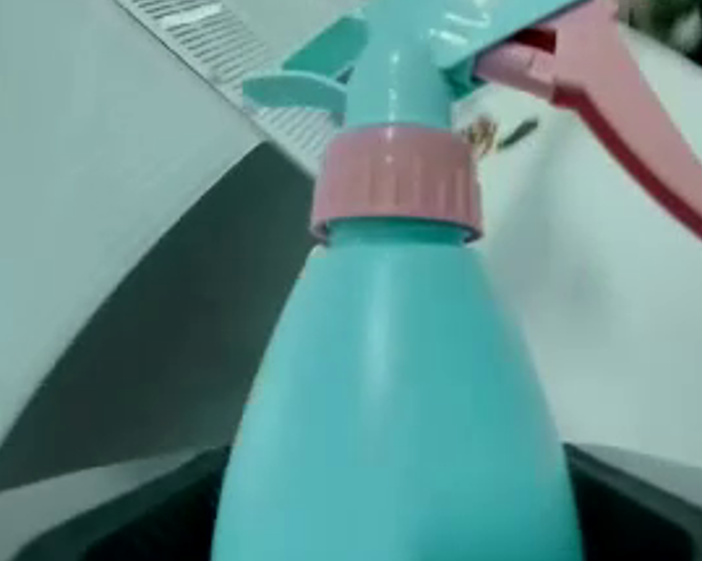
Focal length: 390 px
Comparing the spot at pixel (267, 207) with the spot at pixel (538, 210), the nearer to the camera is the spot at pixel (538, 210).
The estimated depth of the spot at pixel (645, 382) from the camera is 6 in.
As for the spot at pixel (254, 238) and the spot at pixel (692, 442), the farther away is the spot at pixel (254, 238).
